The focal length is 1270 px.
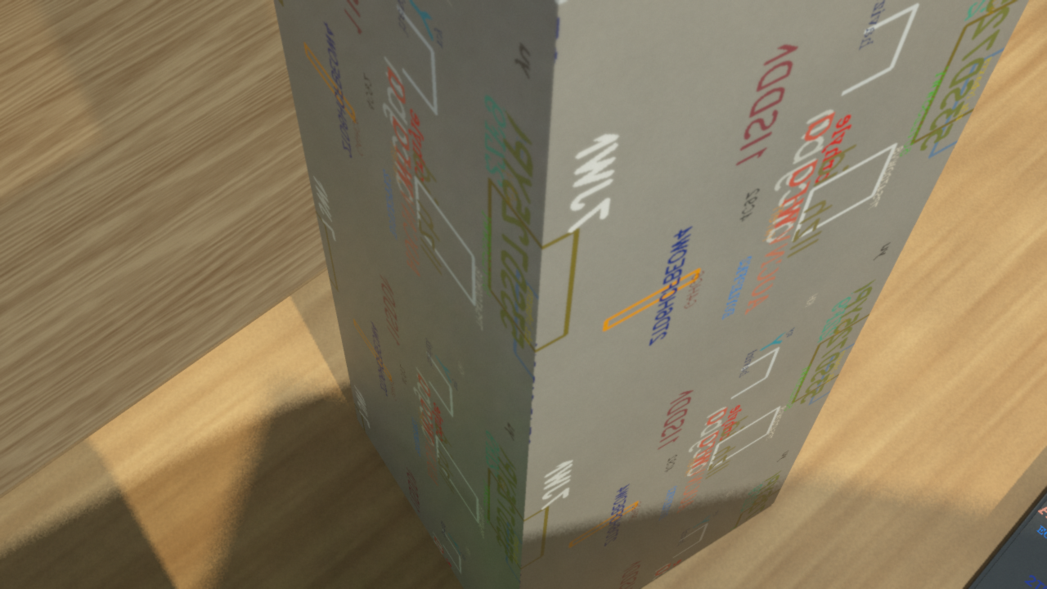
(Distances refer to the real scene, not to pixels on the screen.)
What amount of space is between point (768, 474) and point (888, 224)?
0.100 m

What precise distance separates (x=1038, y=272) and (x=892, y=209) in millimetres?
177

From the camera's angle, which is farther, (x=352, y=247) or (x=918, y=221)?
(x=918, y=221)

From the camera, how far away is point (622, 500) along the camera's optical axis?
236mm

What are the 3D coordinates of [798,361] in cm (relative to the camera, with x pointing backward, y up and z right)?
(-23.3, -1.2, 5.1)

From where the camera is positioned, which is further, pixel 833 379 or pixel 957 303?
pixel 957 303

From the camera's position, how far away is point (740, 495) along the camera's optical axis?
0.944 ft

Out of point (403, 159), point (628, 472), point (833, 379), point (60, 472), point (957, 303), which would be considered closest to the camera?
point (403, 159)

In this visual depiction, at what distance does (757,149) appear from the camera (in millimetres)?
154

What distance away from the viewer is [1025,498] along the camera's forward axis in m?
0.317

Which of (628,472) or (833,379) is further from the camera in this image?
(833,379)

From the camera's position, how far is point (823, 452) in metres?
0.323

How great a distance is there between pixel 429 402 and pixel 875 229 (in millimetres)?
86

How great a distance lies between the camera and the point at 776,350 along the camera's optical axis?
0.721 ft

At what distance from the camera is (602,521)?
240mm

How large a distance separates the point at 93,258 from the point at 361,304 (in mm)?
881

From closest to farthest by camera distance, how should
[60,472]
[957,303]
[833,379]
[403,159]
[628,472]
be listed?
[403,159] → [628,472] → [833,379] → [60,472] → [957,303]

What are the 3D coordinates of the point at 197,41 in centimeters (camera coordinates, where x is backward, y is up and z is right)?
(-119.4, 23.9, -30.8)

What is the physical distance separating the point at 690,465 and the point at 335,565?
102 millimetres

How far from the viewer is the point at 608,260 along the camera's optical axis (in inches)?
6.06

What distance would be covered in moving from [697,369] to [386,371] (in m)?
0.078

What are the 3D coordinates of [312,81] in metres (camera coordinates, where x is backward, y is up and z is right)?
(-0.199, 0.033, -0.033)

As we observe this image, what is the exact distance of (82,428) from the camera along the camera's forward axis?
98.3 cm
